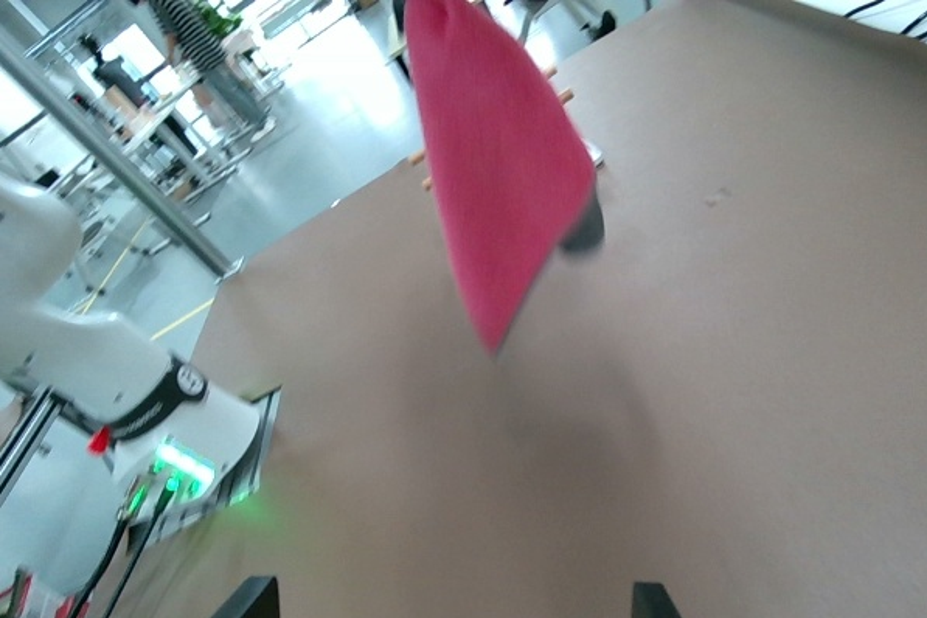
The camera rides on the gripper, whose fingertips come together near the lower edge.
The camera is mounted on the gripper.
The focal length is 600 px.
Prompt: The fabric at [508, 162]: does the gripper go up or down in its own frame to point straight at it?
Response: up

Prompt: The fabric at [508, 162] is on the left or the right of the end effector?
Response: right

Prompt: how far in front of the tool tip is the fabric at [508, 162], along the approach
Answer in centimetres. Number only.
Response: 25.3

